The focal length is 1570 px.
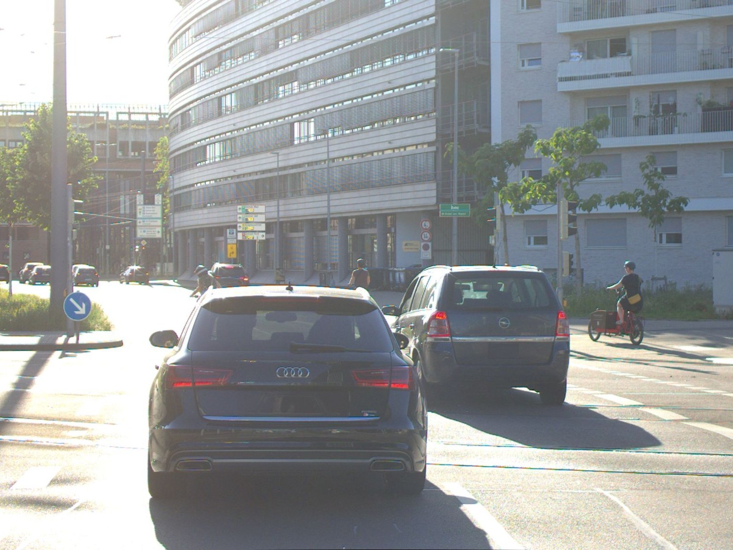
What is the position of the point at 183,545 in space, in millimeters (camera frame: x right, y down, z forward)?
(-1040, 1524, 8913)

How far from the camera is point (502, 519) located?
1004cm

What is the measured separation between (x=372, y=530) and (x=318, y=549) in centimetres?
70

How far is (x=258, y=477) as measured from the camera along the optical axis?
364 inches

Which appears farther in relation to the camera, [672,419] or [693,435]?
[672,419]

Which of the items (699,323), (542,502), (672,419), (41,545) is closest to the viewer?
(41,545)

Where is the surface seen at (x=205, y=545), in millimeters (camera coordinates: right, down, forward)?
(-921, 1535, 9000)

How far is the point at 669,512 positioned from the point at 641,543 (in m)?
1.40

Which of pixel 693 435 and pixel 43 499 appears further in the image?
pixel 693 435

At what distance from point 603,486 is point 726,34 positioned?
61321mm

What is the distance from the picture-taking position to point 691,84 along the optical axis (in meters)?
70.6

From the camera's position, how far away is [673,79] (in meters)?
70.9

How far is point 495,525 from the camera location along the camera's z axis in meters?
9.68

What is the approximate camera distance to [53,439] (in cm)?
1542

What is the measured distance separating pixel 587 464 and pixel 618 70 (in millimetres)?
61138

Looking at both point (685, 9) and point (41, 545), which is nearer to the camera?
point (41, 545)

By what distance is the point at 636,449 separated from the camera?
14254mm

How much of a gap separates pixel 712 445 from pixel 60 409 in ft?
25.6

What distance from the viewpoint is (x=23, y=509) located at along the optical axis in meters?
10.4

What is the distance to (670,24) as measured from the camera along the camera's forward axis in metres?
71.0

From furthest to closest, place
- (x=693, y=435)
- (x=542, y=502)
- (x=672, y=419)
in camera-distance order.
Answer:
(x=672, y=419), (x=693, y=435), (x=542, y=502)

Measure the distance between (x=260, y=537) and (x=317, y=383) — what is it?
0.96m

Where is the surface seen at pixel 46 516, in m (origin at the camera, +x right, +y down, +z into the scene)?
(-2.06, 1.55, 10.13)
